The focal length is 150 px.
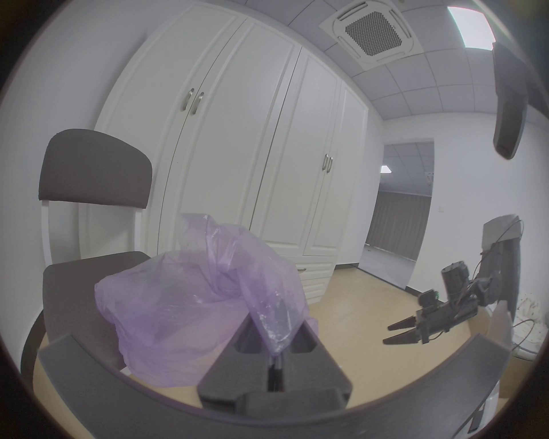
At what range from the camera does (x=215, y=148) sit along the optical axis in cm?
56.1

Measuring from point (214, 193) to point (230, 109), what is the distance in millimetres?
385

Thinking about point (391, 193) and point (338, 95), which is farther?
point (391, 193)

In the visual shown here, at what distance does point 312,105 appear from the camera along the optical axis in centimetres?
73.5

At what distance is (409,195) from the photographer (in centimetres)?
453.0

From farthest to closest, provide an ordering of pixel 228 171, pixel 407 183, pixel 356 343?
pixel 407 183 → pixel 356 343 → pixel 228 171

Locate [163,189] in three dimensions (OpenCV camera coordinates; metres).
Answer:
(-0.435, -0.121, 0.497)

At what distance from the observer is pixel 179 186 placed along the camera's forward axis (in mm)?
526

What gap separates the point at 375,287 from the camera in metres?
1.67

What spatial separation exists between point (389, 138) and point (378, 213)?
14.258 ft

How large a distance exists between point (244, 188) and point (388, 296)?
6.802 feet

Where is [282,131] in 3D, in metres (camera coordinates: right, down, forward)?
(0.042, -0.450, 0.686)

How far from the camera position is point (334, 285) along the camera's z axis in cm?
158.8

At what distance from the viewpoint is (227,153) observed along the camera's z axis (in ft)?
1.94

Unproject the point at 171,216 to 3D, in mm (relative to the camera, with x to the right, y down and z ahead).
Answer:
(-417, -13, 532)

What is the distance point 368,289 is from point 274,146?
1.97m

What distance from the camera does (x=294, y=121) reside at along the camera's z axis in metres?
0.70

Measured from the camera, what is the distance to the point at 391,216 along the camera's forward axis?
505.4 centimetres

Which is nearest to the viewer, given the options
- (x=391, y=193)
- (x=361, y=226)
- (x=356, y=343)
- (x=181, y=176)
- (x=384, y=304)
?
(x=181, y=176)

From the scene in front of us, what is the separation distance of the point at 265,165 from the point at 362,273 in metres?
2.45

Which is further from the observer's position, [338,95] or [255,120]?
[338,95]

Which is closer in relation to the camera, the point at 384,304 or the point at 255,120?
the point at 255,120

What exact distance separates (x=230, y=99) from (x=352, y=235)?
7.631ft
